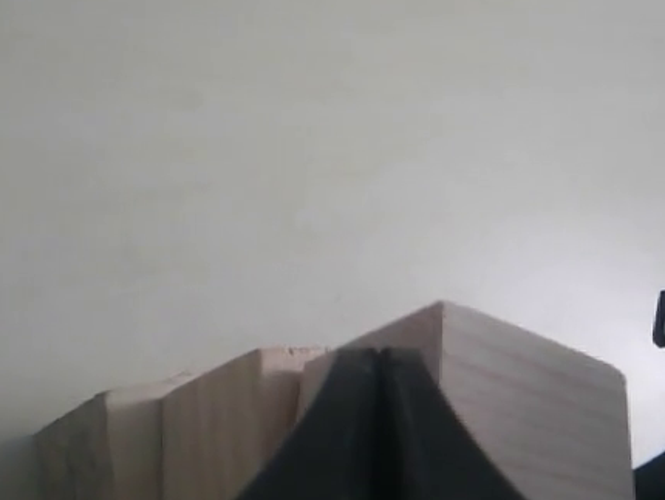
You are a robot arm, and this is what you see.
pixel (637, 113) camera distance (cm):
57.1
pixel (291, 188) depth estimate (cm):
37.2
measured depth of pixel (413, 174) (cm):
42.0
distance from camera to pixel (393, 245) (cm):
39.5
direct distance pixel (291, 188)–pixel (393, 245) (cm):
6.3
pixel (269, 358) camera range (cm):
17.5
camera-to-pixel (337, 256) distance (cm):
37.4
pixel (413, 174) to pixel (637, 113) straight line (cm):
25.1
